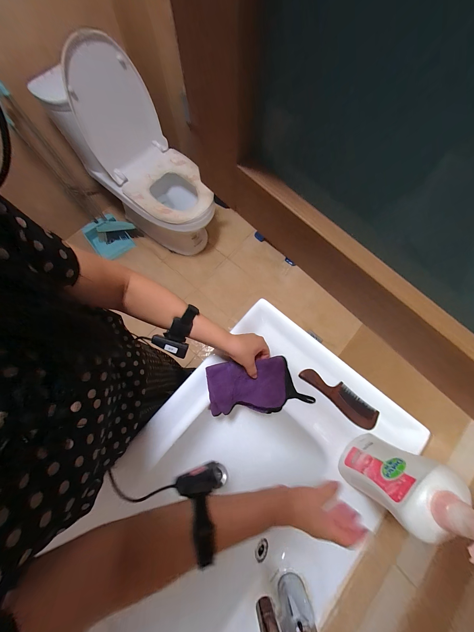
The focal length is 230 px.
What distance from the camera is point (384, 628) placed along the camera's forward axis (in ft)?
1.06

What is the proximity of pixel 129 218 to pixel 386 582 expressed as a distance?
5.836ft

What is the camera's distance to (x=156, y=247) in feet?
4.94

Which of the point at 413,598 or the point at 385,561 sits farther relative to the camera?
the point at 385,561

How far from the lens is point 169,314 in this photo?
396 millimetres

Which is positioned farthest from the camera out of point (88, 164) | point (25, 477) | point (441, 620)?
point (88, 164)

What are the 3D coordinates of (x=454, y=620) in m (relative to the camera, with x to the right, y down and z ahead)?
(0.267, 0.374, 0.277)

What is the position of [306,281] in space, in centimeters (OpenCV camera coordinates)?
(43.6, -22.0, 142.7)

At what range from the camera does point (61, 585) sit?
22.9 centimetres

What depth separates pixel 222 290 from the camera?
154.0 centimetres

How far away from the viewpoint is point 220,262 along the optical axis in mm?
1542

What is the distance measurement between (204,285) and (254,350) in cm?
114.6

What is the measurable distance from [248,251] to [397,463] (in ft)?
4.49

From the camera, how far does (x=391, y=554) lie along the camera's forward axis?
0.39m

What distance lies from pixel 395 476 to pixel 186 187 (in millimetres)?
1424

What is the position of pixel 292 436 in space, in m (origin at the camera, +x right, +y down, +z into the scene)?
(0.139, 0.306, 0.572)

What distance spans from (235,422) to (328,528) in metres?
0.33

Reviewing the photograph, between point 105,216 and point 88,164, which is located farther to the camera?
point 105,216

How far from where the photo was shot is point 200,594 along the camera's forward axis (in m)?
0.44

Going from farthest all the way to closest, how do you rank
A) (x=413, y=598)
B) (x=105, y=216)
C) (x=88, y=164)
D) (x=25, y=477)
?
(x=105, y=216) → (x=88, y=164) → (x=413, y=598) → (x=25, y=477)

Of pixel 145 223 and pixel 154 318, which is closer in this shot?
pixel 154 318

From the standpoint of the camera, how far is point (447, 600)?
0.30m

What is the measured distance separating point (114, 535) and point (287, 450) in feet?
1.32
